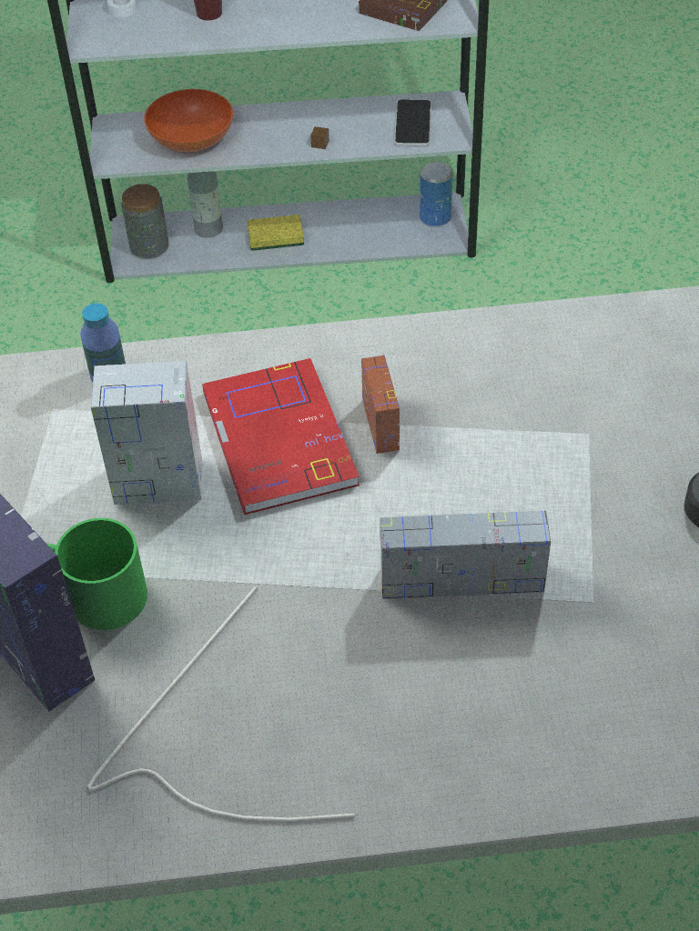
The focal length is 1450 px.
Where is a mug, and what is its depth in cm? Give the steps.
Location: (100, 560)
Endpoints: (83, 521), (124, 625)
Size in pixels = √((124 - 83)² + (625 - 521)²) = 112 px
Physical size ≈ 11.7 cm
Distance = focal length × physical size / size in pixels = 1450 × 11.7 / 112 = 151.5 cm
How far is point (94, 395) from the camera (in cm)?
151.6
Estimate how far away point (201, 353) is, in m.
1.781
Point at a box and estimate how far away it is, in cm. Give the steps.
Location: (147, 432)
Endpoints: (97, 435), (197, 429)
Size in pixels = √((197 - 97)² + (435 - 429)²) = 100 px
Physical size ≈ 11.1 cm
Distance = focal length × physical size / size in pixels = 1450 × 11.1 / 100 = 160.9 cm
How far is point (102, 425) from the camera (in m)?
1.526
